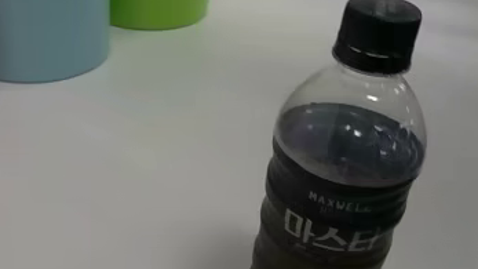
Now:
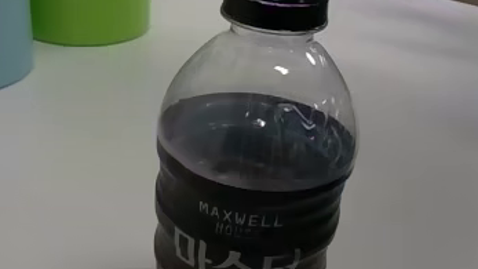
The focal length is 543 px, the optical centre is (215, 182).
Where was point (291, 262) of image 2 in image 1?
[372, 236]
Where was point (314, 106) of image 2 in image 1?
[400, 126]
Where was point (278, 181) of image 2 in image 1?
[370, 179]
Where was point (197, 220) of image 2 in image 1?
[306, 204]
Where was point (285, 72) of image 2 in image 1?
[376, 99]
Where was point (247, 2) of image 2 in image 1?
[356, 52]
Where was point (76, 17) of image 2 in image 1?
[145, 4]
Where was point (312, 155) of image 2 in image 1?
[395, 160]
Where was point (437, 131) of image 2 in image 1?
[475, 116]
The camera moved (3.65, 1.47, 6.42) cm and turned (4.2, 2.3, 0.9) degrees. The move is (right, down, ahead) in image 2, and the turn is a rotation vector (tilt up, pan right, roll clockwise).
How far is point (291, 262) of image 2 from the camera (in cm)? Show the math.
Match in image 1: (372, 236)
Lens distortion: small
With the camera's turn undone = (372, 236) rotated by (-4.2, -2.3, -0.9) degrees = (351, 273)
Disparity in x = 351 - 291 = 60 px
Pixels from centre = 351 - 215 = 136 px
Depth = (focal length × move right - pixels from centre × move ahead) / disparity = (543 × 3.65 - 136 × 6.42) / 60 = (1981.95 - 873.12) / 60 = 1108.83 / 60 = 18.5 cm
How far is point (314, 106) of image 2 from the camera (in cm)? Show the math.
Match in image 1: (400, 126)
Lens distortion: small
With the camera's turn undone = (400, 126) rotated by (-4.2, -2.3, -0.9) degrees = (375, 164)
Disparity in x = 375 - 314 = 61 px
Pixels from centre = 375 - 215 = 160 px
Depth = (focal length × move right - pixels from centre × move ahead) / disparity = (543 × 3.65 - 160 × 6.42) / 61 = (1981.95 - 1027.2) / 61 = 954.75 / 61 = 15.7 cm
